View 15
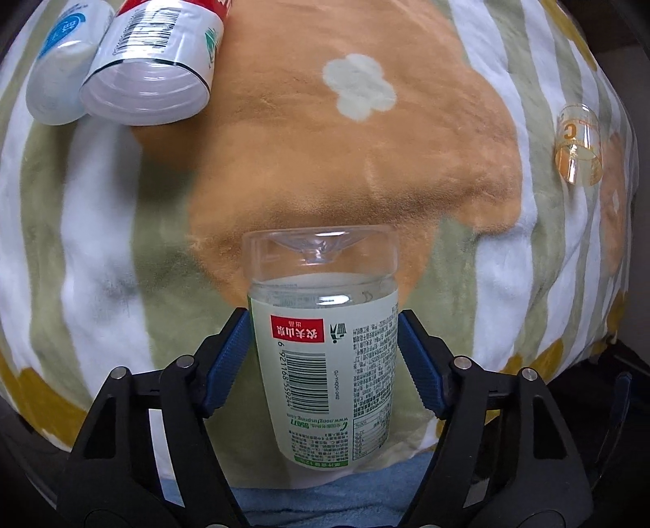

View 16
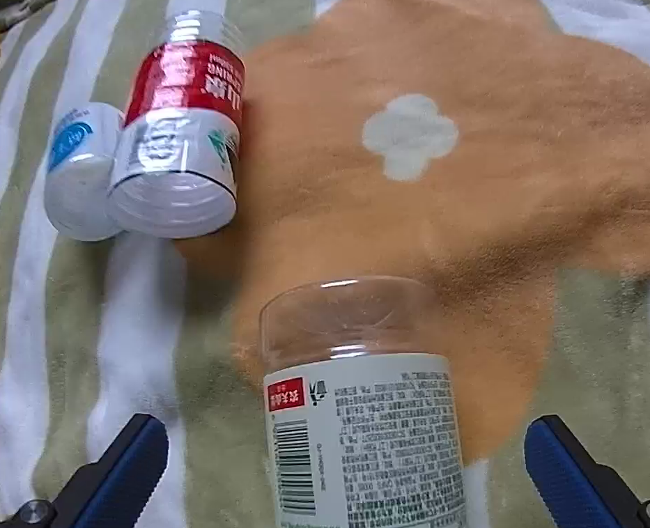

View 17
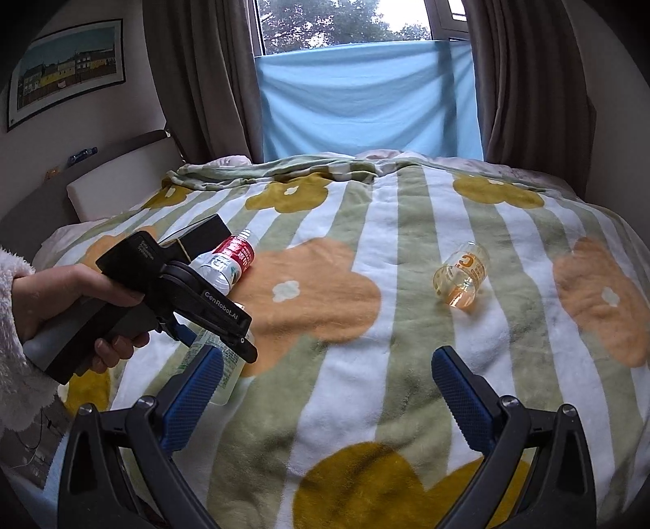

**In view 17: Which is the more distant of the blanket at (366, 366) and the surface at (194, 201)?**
That would be the surface at (194, 201).

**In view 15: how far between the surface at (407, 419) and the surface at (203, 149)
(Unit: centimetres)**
They're about 24cm apart.

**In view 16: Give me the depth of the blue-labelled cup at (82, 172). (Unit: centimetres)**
I'd say 19cm.

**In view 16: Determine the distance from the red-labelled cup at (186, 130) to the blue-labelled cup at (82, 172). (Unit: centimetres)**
Straight line: 7cm.

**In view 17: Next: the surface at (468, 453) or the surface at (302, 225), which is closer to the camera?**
The surface at (468, 453) is closer to the camera.

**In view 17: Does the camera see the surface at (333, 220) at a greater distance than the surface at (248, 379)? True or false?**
true

